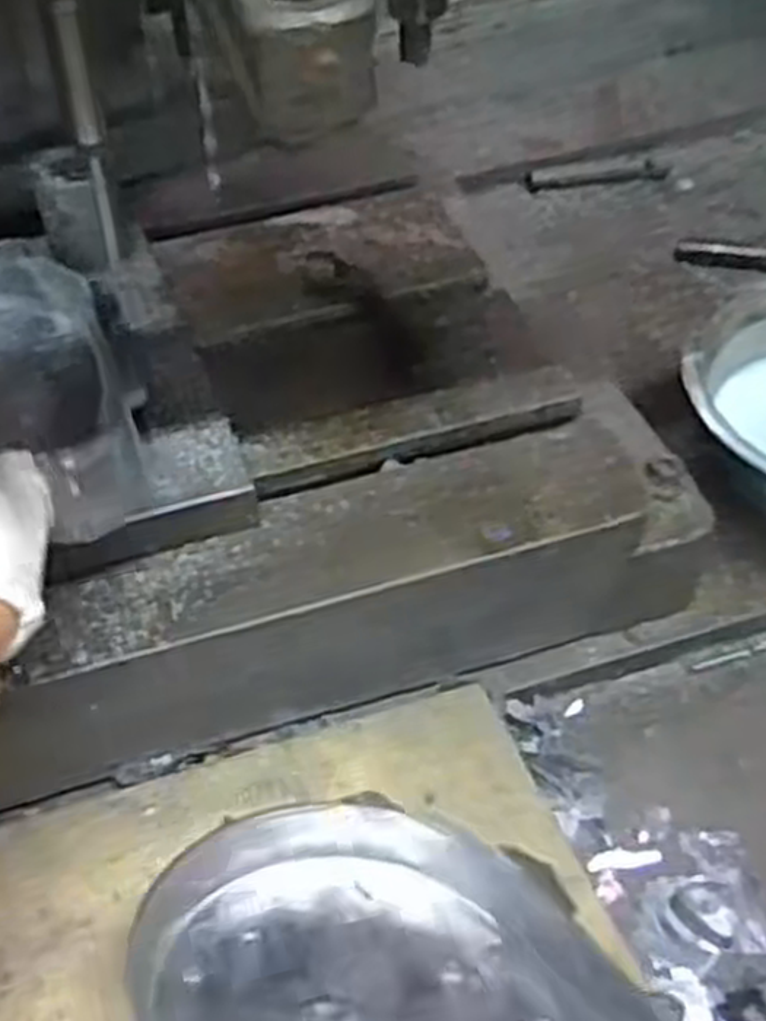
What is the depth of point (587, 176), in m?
0.832
